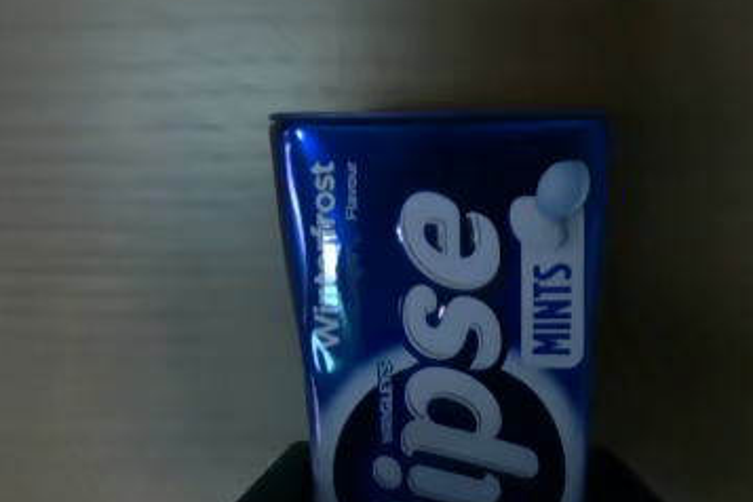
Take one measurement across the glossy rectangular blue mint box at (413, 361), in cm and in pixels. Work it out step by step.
Actual size ≈ 3.0 cm
Edges: (304, 361), (591, 361)
Apparent size = 591 - 304 = 287 px
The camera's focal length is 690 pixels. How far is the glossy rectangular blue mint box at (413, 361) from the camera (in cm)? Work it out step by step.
Depth = focal length · actual size / apparent size = 690 · 3.0 / 287 = 7.2 cm
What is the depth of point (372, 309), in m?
0.07
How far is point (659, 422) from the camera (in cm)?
12.3
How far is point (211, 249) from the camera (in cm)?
11.5
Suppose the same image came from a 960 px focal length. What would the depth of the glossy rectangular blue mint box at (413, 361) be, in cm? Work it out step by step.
Depth = focal length · actual size / apparent size = 960 · 3.0 / 287 = 10.0 cm
